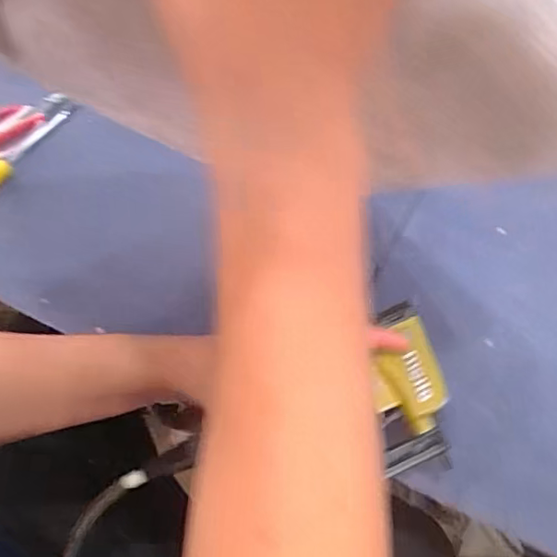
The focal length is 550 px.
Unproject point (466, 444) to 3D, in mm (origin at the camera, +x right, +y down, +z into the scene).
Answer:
(173, 153, 491)

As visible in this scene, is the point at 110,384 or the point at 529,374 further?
the point at 529,374

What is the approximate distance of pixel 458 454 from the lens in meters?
0.49

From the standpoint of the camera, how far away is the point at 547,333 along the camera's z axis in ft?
1.82

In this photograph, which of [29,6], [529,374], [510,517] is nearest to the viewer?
[29,6]

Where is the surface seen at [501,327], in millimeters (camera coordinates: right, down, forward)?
(234, 52, 558)

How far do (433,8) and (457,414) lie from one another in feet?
1.24

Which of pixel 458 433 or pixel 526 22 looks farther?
pixel 458 433

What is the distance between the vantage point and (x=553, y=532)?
0.44 m

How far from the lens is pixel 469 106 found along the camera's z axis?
0.31 metres

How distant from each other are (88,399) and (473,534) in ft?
3.28

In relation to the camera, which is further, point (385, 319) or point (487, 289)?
point (487, 289)

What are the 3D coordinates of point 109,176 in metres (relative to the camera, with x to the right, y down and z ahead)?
(-0.221, -0.135, 0.762)

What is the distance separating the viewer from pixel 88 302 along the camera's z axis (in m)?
0.65

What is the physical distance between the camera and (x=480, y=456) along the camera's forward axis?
0.48 metres

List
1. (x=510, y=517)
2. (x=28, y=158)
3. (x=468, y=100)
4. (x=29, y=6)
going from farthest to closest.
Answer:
(x=28, y=158) > (x=510, y=517) > (x=29, y=6) > (x=468, y=100)

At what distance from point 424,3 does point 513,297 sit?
40.8 centimetres

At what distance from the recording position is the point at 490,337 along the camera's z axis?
1.810ft

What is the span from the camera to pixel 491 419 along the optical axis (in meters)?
0.51

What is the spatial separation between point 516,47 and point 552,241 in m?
0.40

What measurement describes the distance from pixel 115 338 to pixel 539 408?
0.39 meters

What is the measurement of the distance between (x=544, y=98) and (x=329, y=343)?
24.2cm

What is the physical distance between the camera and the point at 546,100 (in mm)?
294
